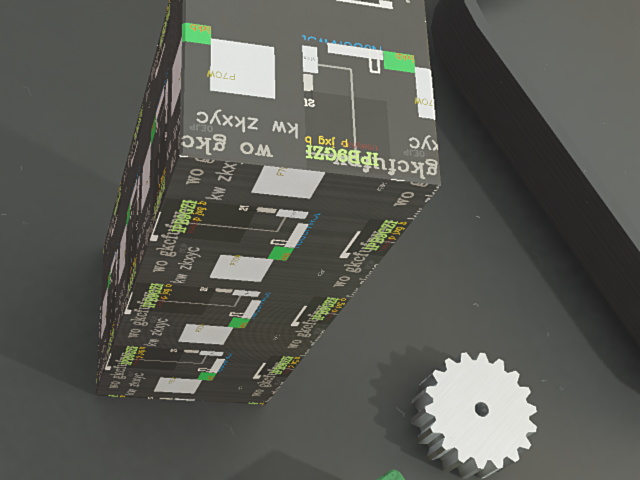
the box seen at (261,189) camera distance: 30.0 cm
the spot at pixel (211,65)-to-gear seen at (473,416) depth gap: 18.3 cm
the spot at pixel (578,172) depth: 52.6 cm
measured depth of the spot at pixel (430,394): 47.8 cm
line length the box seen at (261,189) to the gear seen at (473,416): 21.5 cm
